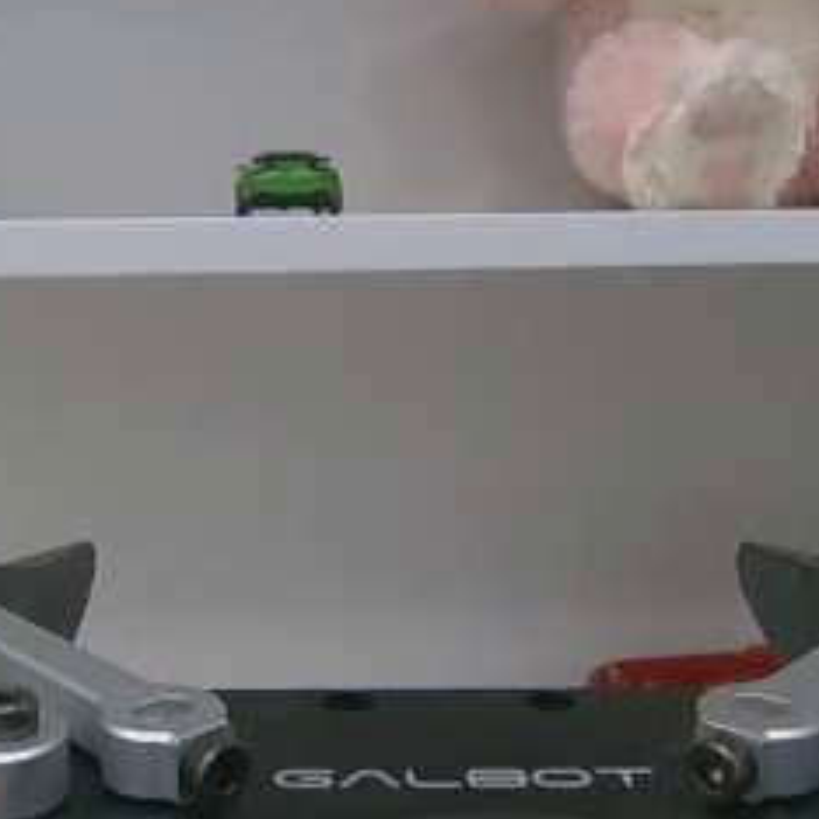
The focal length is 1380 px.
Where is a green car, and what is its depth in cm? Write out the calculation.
Location: (288, 183)
Edges: (236, 183), (341, 183)
Size in the image = 341 − 236 = 105 px
Actual size ≈ 3.9 cm
Distance from the camera = focal length × actual size ÷ size in the image = 1380 × 3.9 ÷ 105 = 51.3 cm
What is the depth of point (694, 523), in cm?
71.2
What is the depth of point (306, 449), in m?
0.69
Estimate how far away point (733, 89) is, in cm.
48.1
